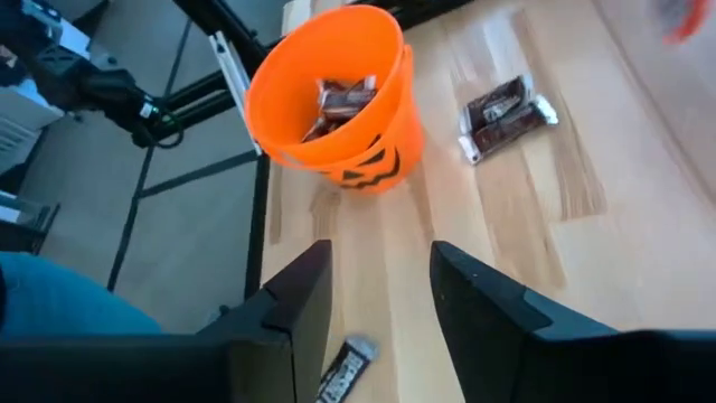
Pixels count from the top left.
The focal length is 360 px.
### Given 0.16 m, is point (256, 261) nearer the camera than that?
no

### Need the closer of point (205, 211) and point (359, 125) to the camera.
point (359, 125)

### Which is at less depth: point (370, 277) or point (102, 38)?
point (370, 277)

### quick q: point (57, 356) farther from cam than point (406, 214)?
no

### dist point (359, 125) to point (370, 277)?
0.138 m

### Find the real distance, not the image one, between point (205, 211) and point (256, 261).
1.571 m

